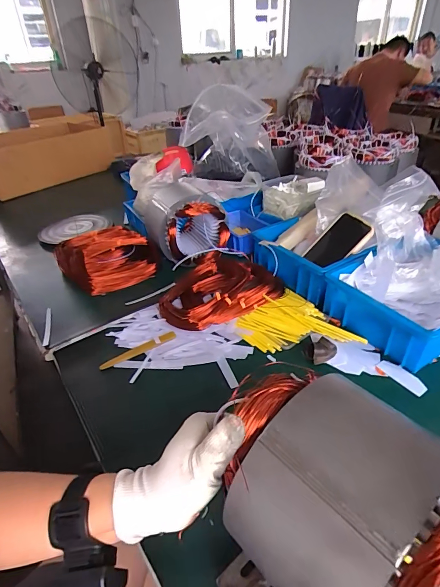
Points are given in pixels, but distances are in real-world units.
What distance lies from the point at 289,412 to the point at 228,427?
1.78 inches

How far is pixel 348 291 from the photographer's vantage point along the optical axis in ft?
1.922

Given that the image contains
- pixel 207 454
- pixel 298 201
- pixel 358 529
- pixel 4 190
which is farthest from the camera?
pixel 4 190

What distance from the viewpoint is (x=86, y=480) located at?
1.048 feet

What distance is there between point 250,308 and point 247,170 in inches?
17.17

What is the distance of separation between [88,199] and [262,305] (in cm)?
103.1

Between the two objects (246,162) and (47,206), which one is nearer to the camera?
(246,162)

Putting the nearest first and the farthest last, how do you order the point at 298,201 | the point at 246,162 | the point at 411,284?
the point at 411,284 → the point at 298,201 → the point at 246,162

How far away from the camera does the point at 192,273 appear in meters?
0.715

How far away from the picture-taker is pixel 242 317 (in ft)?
2.102

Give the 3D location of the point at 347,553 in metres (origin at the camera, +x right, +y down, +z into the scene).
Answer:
(0.072, 0.145, 0.199)

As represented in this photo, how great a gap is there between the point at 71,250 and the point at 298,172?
24.89 inches

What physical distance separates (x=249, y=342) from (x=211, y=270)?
187 millimetres

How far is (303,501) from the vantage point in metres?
0.220

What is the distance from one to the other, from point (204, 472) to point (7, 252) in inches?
34.91

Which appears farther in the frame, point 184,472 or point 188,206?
point 188,206

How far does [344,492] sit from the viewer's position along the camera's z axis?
21.1cm

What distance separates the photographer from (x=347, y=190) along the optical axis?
711 millimetres

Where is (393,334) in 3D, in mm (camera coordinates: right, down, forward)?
(258, 60, 529)

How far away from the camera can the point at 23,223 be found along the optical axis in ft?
4.629

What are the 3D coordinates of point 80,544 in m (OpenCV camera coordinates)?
(-0.120, 0.215, 0.304)

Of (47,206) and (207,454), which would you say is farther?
(47,206)

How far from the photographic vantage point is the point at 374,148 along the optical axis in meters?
1.019
